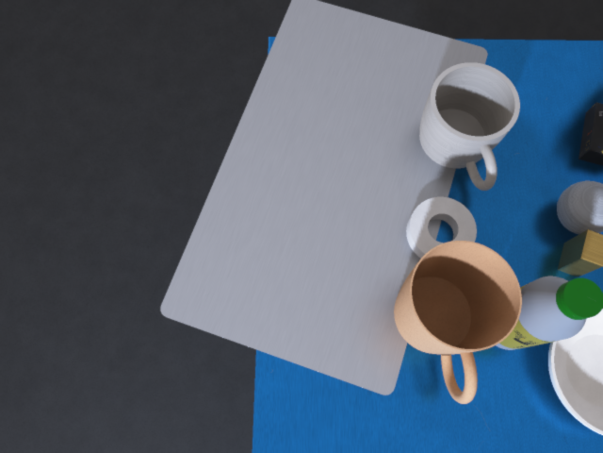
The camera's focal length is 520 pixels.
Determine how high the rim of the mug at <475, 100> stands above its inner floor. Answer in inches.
3.0 inches.
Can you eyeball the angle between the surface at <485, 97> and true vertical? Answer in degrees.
3 degrees.
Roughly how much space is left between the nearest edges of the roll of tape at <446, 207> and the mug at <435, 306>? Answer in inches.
0.4 inches.
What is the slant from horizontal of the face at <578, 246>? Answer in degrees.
90 degrees.
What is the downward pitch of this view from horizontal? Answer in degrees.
72 degrees.
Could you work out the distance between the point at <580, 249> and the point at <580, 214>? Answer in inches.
1.4 inches.
